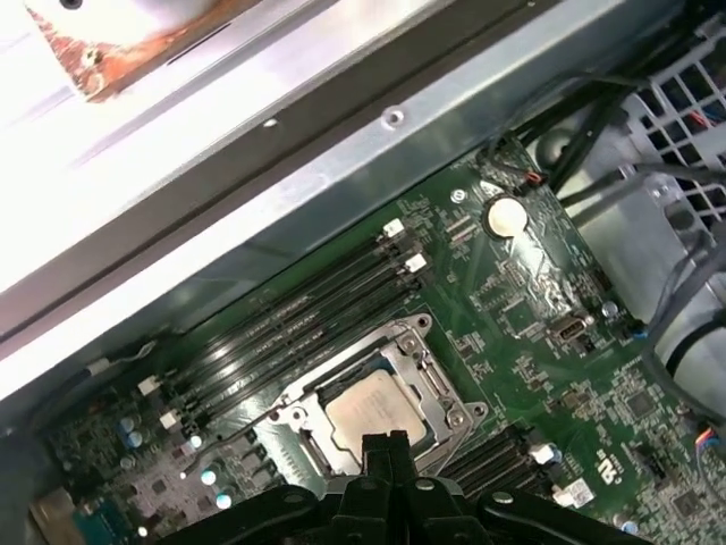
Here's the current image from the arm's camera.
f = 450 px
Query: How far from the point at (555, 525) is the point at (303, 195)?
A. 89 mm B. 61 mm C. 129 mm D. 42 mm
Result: A
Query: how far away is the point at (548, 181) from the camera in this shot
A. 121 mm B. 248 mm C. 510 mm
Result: B
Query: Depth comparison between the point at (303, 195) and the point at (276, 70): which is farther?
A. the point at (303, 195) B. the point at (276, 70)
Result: B
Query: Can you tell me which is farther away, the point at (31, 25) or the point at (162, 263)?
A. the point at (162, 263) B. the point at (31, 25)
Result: B
